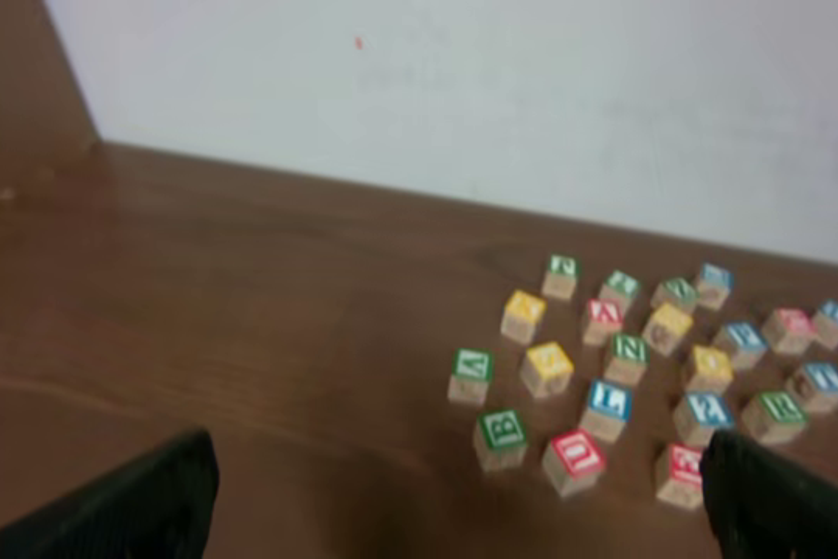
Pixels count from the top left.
**Question:** From the wrist camera view, is the yellow cube at (525, 308) on the gripper's left side?
**Answer:** No

**Question:** From the wrist camera view, is the yellow block at (547, 356) on the gripper's left side?
**Answer:** No

**Question:** The yellow block at (547, 356): how far in front of the fingers, along the direction the hand points in millimetres?
**Answer:** 273mm

